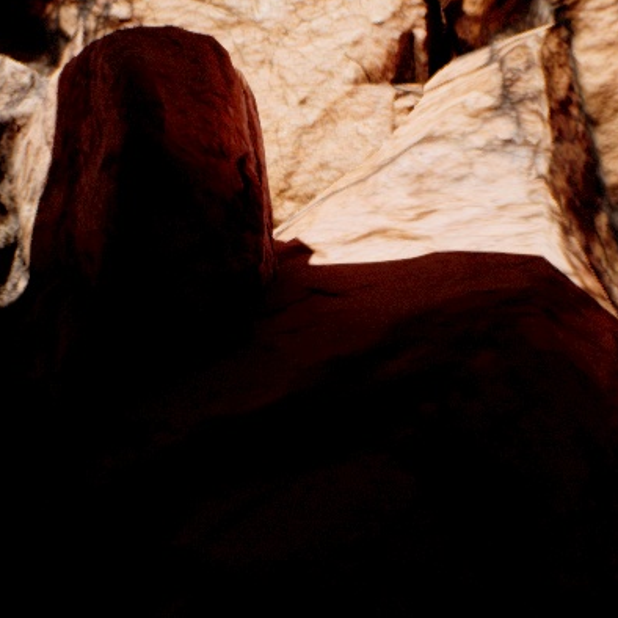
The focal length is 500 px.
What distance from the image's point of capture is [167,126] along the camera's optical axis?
4438 millimetres

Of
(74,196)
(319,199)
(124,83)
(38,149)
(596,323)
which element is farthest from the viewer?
(319,199)

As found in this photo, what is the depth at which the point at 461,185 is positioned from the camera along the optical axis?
418 inches

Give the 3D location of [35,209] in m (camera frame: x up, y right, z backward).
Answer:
(1.30, -3.55, -6.32)

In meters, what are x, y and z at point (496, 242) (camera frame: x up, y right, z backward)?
(0.93, 2.56, -7.04)

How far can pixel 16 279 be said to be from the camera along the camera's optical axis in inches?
255

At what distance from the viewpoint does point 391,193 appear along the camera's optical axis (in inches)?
409

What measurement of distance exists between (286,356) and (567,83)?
41.0 feet

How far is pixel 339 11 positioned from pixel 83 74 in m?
13.2

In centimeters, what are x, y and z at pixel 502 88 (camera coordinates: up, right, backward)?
(533, 462, -1229)

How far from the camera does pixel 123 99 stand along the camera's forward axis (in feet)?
14.8

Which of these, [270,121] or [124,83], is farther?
[270,121]

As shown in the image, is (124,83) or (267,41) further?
(267,41)

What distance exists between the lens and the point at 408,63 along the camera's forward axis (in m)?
16.3

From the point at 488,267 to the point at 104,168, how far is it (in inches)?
175

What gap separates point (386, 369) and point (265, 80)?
1249cm

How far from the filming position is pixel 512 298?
17.4ft

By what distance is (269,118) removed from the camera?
13.5 metres

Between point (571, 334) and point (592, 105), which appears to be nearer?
point (571, 334)

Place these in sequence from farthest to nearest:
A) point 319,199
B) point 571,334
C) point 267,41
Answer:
point 267,41
point 319,199
point 571,334

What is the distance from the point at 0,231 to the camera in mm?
6660

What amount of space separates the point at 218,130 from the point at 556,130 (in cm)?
1023

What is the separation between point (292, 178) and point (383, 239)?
5.61m
